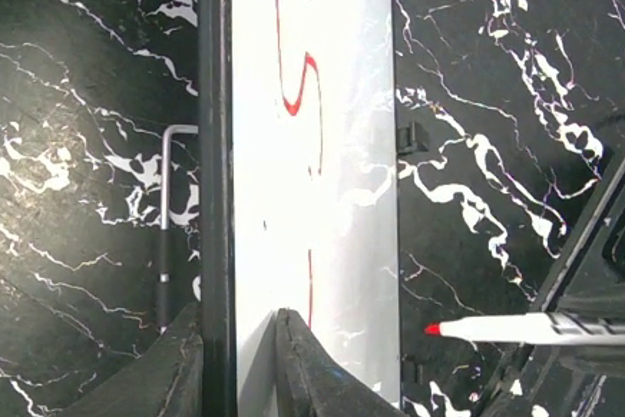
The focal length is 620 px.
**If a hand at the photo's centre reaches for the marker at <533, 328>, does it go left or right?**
Right

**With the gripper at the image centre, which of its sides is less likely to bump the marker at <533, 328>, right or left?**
Left

